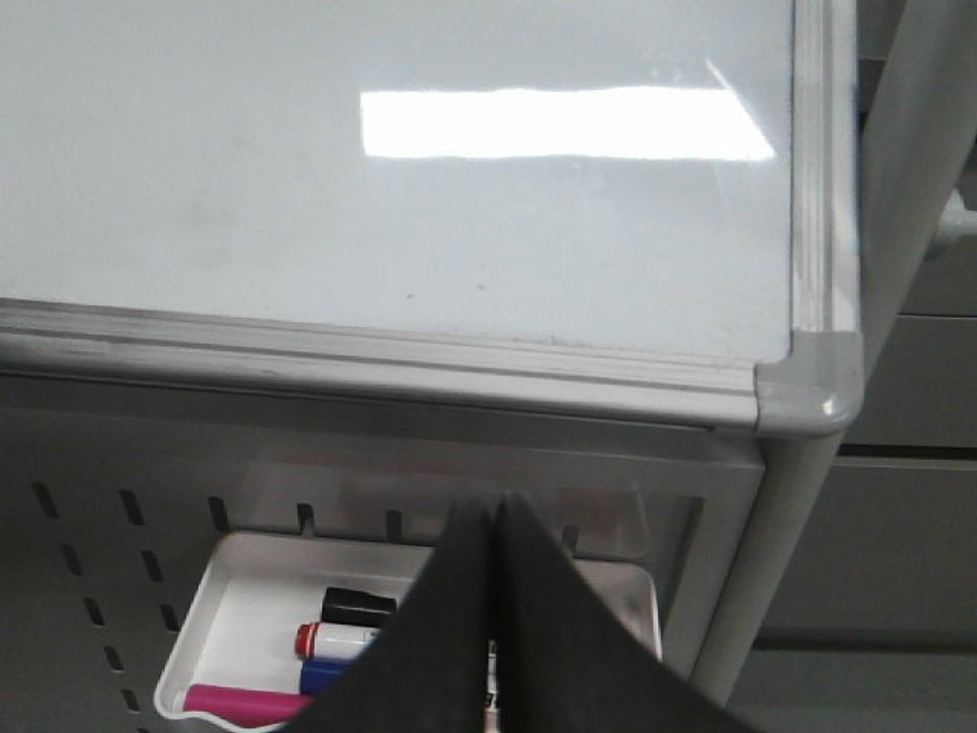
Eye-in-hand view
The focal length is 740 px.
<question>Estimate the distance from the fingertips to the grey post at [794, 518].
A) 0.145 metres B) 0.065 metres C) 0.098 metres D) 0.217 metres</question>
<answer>D) 0.217 metres</answer>
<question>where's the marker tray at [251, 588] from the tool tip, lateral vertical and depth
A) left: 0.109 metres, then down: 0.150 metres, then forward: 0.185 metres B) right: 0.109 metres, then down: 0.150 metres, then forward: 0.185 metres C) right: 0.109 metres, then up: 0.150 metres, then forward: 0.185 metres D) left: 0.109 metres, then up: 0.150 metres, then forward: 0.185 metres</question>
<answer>A) left: 0.109 metres, then down: 0.150 metres, then forward: 0.185 metres</answer>
